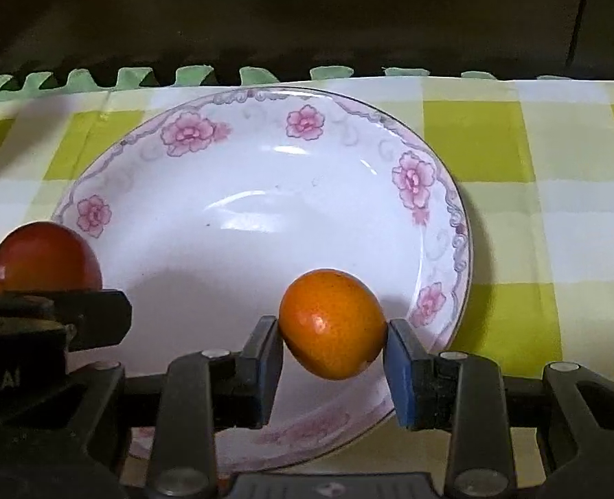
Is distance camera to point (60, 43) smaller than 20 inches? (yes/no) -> yes
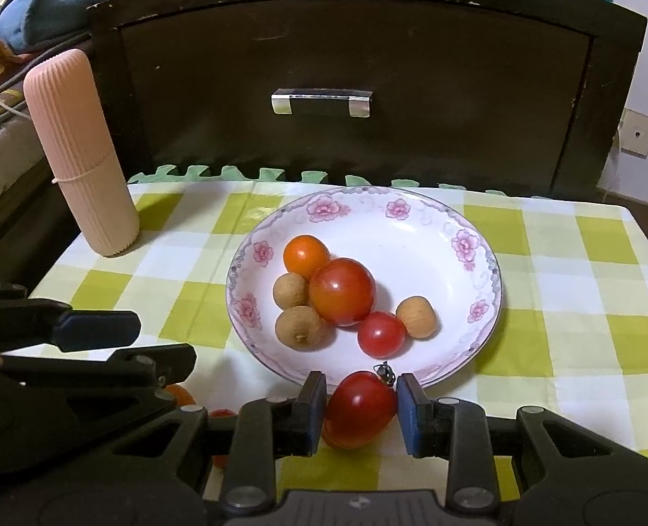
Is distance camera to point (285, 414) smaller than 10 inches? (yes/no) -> yes
